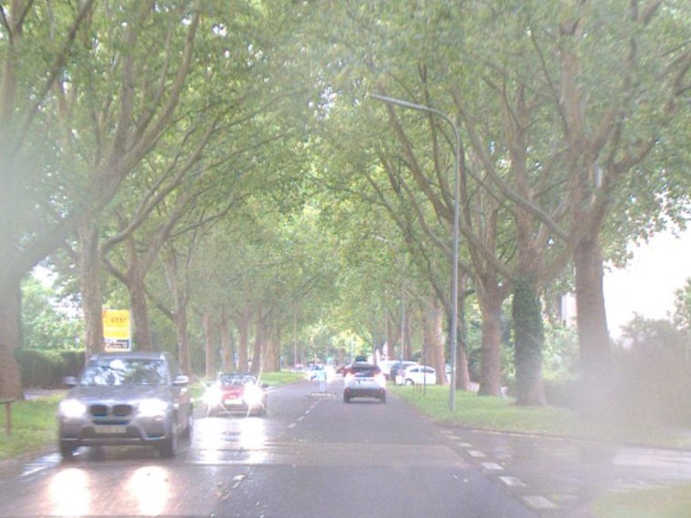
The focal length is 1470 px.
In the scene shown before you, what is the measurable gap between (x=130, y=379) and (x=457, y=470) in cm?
621

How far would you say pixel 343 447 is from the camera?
84.8ft

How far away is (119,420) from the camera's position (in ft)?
78.0

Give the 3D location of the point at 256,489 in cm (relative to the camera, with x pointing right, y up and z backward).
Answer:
(-106, -262, -1741)

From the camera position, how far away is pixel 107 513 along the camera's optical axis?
14.2 meters

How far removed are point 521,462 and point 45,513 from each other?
1033 cm

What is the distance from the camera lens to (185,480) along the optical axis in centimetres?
1858

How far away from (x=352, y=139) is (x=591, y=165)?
36.2 metres

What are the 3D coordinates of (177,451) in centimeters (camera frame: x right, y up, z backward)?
(-279, -305, -2435)

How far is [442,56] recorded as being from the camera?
107ft

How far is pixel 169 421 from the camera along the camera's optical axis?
2405cm

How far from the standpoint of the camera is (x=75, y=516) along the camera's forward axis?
1439 cm

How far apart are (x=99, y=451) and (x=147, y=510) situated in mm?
9192

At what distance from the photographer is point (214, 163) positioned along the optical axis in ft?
197

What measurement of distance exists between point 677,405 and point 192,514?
35.3m

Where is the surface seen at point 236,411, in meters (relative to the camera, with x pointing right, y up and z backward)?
(-3.29, -4.40, -44.39)

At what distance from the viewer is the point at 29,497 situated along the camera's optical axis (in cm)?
1661
